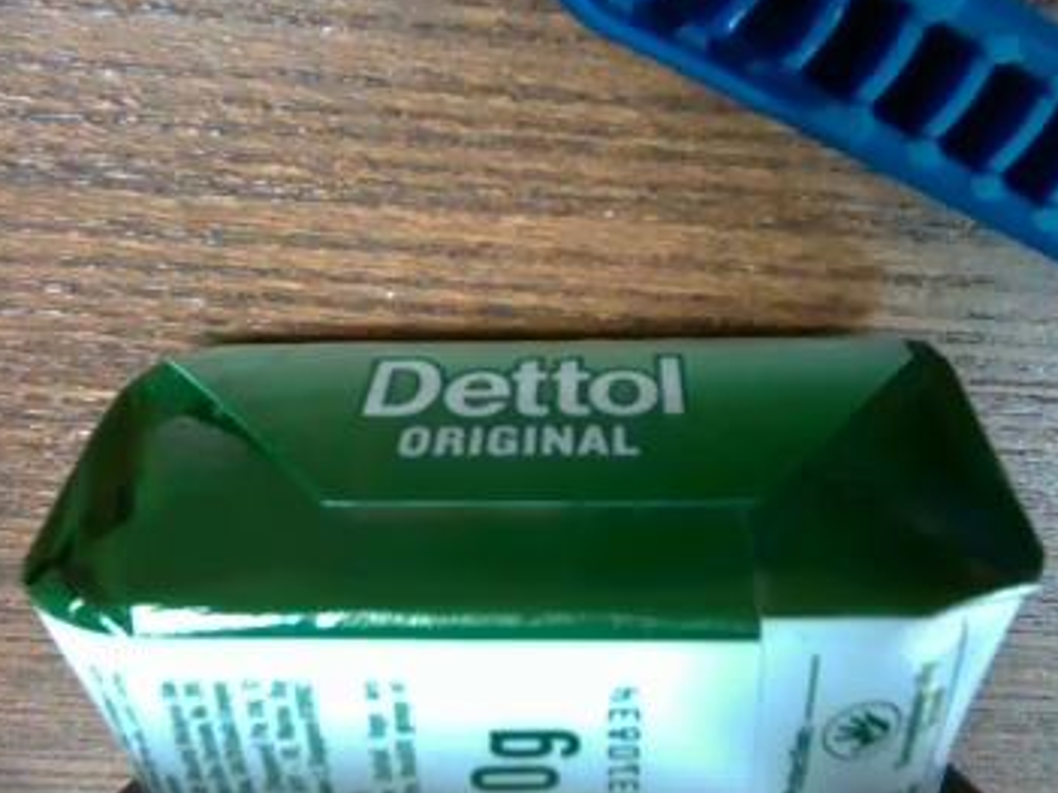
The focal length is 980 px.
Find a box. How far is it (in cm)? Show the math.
Location: (532, 616)
Edge pixels: (49, 628), (1005, 628)
Size in the image = 1005 - 49 = 956 px
Actual size: about 5.0 cm
Depth = focal length * actual size / size in the image = 980 * 5.0 / 956 = 5.1 cm
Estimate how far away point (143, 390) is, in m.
0.063
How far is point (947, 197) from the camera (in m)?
0.061
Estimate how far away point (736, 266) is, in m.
0.069
